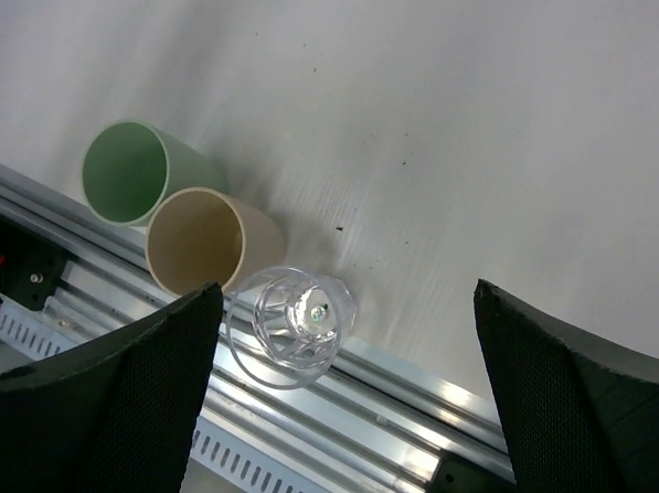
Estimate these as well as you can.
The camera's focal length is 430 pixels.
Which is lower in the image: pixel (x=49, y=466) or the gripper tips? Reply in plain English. In the image, pixel (x=49, y=466) appears lower than the gripper tips.
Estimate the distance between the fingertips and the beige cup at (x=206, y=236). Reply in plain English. Something like 23.7 cm.
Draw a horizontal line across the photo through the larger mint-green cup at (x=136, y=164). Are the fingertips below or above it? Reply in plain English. In the photo, the fingertips are below the larger mint-green cup at (x=136, y=164).
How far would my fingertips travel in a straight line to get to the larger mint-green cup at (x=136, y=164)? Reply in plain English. Around 27.8 cm, I'd say.
